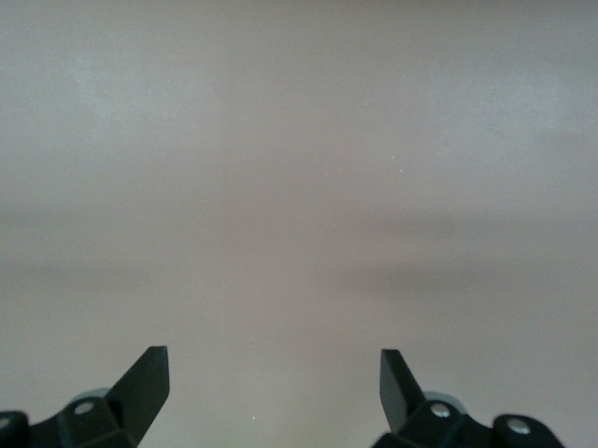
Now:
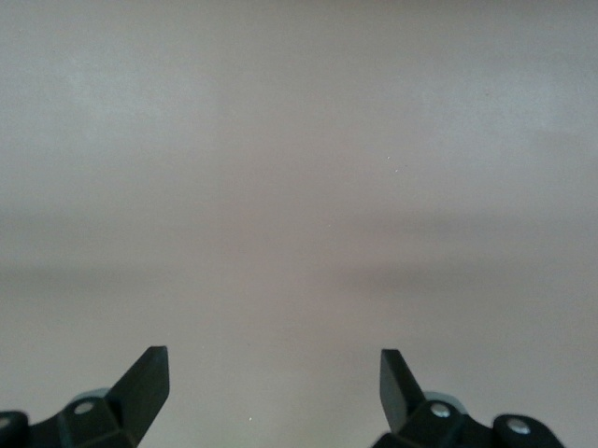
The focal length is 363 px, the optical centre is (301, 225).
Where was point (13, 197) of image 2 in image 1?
[19, 195]
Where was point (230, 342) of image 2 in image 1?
[233, 340]
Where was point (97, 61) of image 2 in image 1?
[103, 59]
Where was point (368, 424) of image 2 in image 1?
[369, 424]
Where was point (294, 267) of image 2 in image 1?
[298, 266]
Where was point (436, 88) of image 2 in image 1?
[442, 88]
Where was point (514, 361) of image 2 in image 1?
[517, 362]
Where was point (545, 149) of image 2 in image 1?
[550, 150]
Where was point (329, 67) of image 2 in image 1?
[334, 67]
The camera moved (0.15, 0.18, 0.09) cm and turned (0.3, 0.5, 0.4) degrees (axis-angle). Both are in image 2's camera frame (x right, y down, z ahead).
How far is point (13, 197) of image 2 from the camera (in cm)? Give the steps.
Same point in image 1: (19, 195)
Lens distortion: small
With the camera's turn undone = (19, 195) rotated by (-0.3, -0.5, -0.4) degrees = (14, 199)
Parallax in y = 199 − 197 = 2 px, too small to triangulate
Depth ≈ 52.1 cm
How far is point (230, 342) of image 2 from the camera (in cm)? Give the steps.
Same point in image 1: (233, 340)
Lens distortion: small
With the camera's turn undone = (233, 340) rotated by (-0.3, -0.5, -0.4) degrees = (230, 343)
Parallax in y = 343 − 342 = 1 px, too small to triangulate
Depth ≈ 58.1 cm
